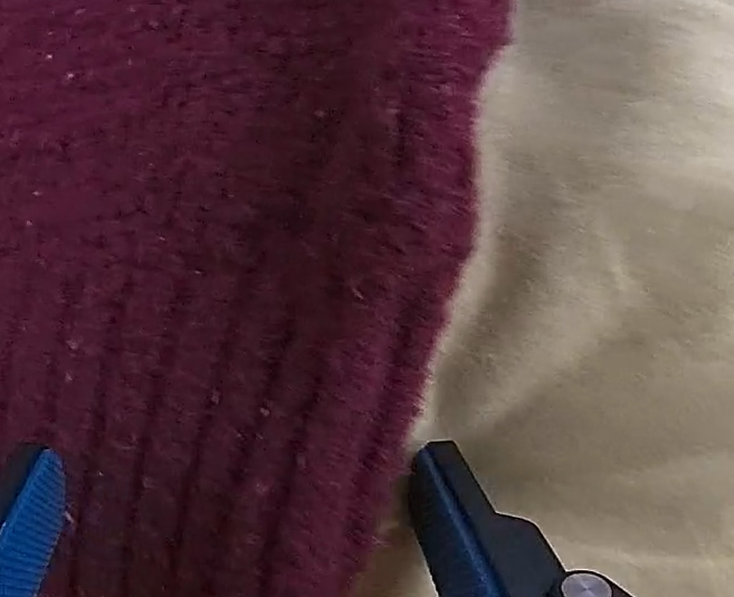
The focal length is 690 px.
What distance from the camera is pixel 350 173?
10.1cm

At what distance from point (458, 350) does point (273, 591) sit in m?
0.048

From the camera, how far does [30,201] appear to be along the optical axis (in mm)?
135

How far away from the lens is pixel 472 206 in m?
0.098

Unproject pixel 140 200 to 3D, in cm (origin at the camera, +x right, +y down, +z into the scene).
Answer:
(-4.3, -1.9, 12.6)

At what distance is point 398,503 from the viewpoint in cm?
10.8

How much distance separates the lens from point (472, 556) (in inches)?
3.40

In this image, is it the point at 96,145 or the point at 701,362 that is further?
the point at 96,145

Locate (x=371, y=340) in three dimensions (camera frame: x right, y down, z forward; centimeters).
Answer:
(0.1, 0.6, 9.7)

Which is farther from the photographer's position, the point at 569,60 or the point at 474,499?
the point at 569,60

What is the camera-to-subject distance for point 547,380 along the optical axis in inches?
4.20

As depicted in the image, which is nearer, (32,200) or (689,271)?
(689,271)

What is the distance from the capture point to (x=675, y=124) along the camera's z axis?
0.359 feet

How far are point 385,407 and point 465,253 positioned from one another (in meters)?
0.025

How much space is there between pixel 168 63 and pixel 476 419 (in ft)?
0.302

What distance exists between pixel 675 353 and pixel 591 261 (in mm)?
20

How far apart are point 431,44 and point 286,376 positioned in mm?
54

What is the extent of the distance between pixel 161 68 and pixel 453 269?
0.252ft

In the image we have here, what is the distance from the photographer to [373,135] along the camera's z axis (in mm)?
97

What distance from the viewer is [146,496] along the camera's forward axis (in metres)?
0.111

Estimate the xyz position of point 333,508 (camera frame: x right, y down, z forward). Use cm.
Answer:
(-0.4, 2.9, 9.3)
